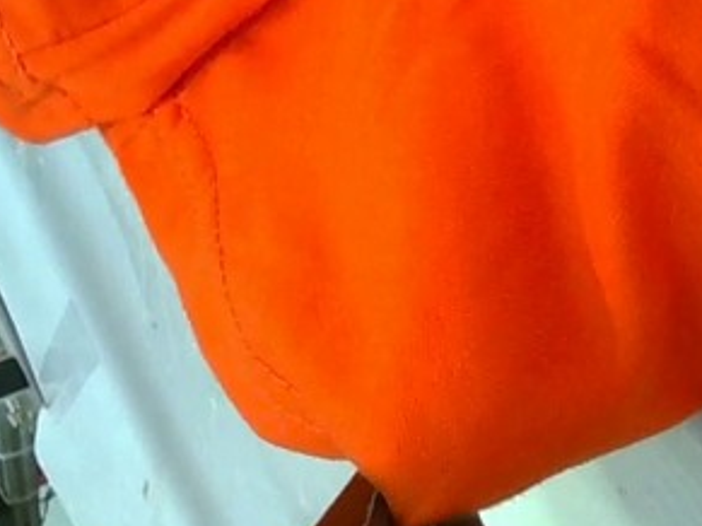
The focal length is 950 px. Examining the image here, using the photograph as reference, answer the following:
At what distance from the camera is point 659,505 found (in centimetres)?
16.5

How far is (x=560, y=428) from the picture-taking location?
0.118 m

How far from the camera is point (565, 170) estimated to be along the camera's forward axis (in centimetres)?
12.7

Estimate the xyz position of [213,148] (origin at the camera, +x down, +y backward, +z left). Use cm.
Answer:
(-1.9, -16.4, 2.3)

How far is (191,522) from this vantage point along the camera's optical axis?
0.510 meters

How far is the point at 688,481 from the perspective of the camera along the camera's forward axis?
0.156m

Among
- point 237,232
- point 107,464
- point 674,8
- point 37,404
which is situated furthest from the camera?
point 37,404

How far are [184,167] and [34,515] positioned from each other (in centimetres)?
97.4

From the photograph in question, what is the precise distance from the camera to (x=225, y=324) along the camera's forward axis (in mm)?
151

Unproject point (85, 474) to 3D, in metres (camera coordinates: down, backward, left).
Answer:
(0.157, -0.708, 0.196)

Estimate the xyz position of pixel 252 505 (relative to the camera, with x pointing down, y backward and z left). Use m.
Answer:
(0.101, -0.392, 0.041)

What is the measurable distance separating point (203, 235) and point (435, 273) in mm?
48

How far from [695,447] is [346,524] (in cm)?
7.2

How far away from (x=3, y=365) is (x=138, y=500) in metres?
0.230

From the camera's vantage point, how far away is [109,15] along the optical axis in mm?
175

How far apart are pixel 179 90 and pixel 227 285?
0.044 m

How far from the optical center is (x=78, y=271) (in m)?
0.542

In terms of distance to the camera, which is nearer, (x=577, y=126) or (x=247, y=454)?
(x=577, y=126)

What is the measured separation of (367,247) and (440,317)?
0.057ft

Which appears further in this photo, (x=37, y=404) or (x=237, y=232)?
(x=37, y=404)

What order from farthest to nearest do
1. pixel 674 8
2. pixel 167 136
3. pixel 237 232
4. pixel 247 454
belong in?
pixel 247 454 → pixel 167 136 → pixel 237 232 → pixel 674 8

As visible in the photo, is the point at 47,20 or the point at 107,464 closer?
the point at 47,20

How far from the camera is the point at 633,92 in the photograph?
0.122 meters
